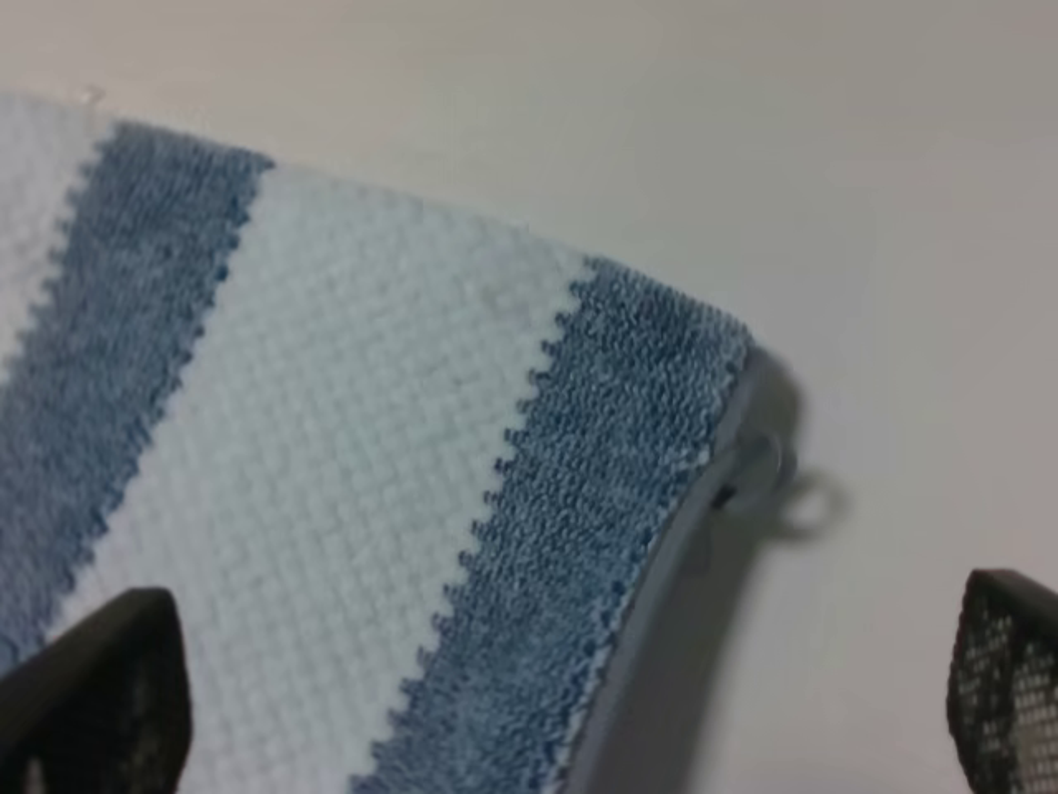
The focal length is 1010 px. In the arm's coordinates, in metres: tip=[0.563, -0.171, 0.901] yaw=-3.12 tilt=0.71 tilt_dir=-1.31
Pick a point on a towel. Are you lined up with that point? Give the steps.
Towel: at (399, 434)
Going straight down, the gripper lands at: (632, 675)
Gap right in the picture ≈ -0.057 m
Gap up in the picture ≈ 0.060 m
Picture right, in the arm's axes = (cos(yaw), sin(yaw)) = (cos(-3.12), sin(-3.12)) = (-1.000, -0.022)
Picture up, in the arm's axes = (-sin(yaw), cos(yaw)) = (0.022, -1.000)
Move = gap right × picture right + gap up × picture up = -0.057 × (-1.000, -0.022) + 0.060 × (0.022, -1.000) = (0.058, -0.059) m
Target = tip + move = (0.563, -0.171) + (0.058, -0.059) = (0.621, -0.230) m
Length of the move = √(0.058² + (-0.059)²) = 0.083 m
Lined up (within 0.02 m)? 0.083 ≥ 0.02, so no
